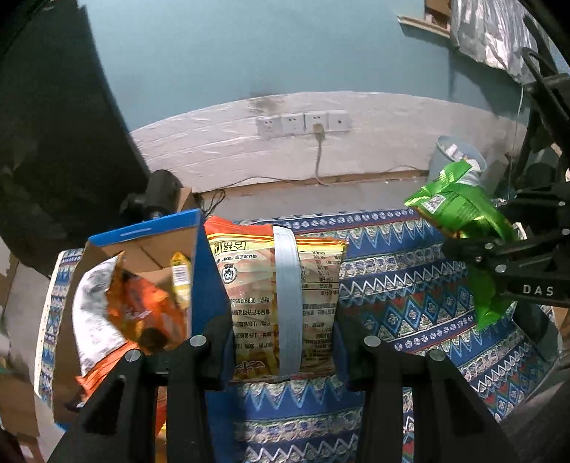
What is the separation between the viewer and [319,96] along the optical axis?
0.667 metres

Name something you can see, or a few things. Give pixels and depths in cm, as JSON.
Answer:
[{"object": "blue cardboard box", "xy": [208, 286], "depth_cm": 22.7}, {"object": "patterned desk cloth", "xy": [395, 286], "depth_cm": 29.5}, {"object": "orange-and-yellow snack bag", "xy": [274, 298], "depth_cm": 8.8}, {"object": "orange packet", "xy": [138, 308], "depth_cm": 20.9}]

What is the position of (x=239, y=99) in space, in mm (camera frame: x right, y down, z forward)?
(-151, -446, 661)

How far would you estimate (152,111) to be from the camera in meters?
0.631

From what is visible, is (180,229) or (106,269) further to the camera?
(180,229)

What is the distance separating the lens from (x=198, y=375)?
6.0 centimetres

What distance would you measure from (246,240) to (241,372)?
0.060 meters

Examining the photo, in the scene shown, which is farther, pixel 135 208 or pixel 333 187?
pixel 333 187

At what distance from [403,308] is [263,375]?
0.264m

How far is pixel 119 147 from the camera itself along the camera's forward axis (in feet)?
2.023

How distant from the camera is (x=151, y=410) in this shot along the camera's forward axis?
0.153ft

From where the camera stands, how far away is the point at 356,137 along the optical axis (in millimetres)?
799

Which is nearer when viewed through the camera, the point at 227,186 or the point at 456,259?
the point at 456,259

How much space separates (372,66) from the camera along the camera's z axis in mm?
569

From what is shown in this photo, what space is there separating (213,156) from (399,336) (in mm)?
841

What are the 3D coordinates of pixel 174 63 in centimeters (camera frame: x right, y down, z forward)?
(-35.2, -54.8, 51.4)

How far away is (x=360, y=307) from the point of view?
28.1 cm

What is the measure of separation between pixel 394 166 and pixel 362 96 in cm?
37.6
